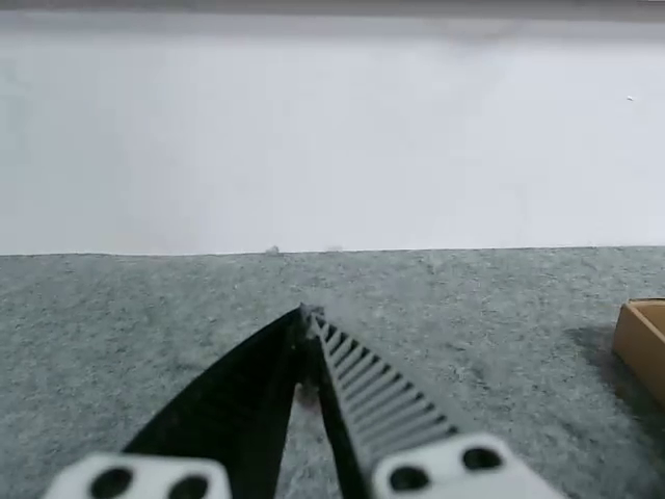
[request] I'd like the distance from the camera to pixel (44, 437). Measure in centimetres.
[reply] ~25.9 centimetres
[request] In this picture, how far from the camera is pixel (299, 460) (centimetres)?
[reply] ~25.1 centimetres
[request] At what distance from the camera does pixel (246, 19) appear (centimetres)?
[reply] ~37.7 centimetres
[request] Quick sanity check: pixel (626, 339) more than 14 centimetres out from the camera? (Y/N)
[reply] Y
